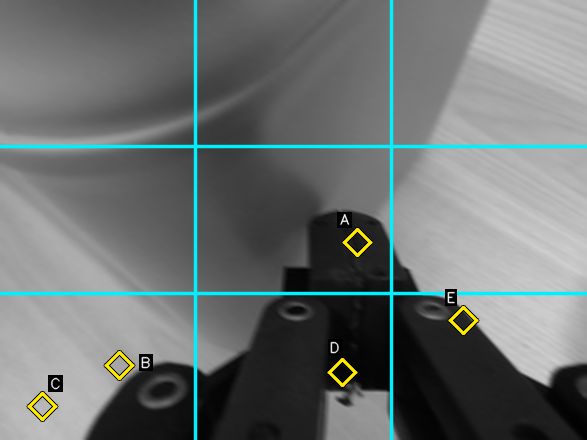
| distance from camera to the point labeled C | 5.7 inches |
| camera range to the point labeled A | 3.6 inches |
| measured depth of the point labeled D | 3.3 inches |
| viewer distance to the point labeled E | 2.7 inches |
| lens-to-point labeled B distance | 6.0 inches |
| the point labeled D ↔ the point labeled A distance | 1.1 inches |
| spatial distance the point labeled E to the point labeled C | 5.9 inches |
